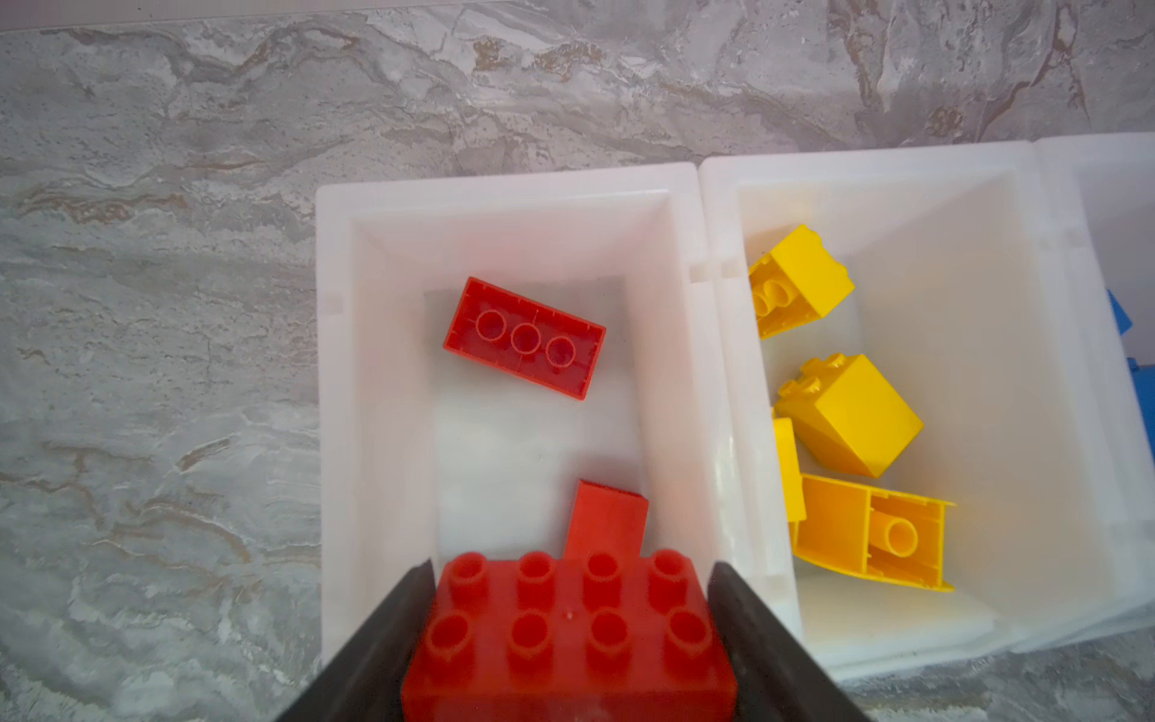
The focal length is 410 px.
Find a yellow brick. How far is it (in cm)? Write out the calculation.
Position in the image: (800, 281)
Edges: (763, 255), (816, 319)
Size in pixels = sqrt((816 - 763)^2 + (319 - 255)^2) = 83 px
Physical size: about 3.2 cm
Distance from the camera = focal length * physical size / size in pixels = 410 * 3.2 / 83 = 15.8 cm
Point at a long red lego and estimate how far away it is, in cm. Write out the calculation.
Position in the image: (507, 332)
Edges: (456, 312), (595, 364)
Size in pixels = sqrt((595 - 456)^2 + (364 - 312)^2) = 148 px
Physical size: about 6.4 cm
Distance from the camera = focal length * physical size / size in pixels = 410 * 6.4 / 148 = 17.7 cm
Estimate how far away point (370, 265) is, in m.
0.130
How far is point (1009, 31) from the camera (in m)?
0.244
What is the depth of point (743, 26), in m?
0.233
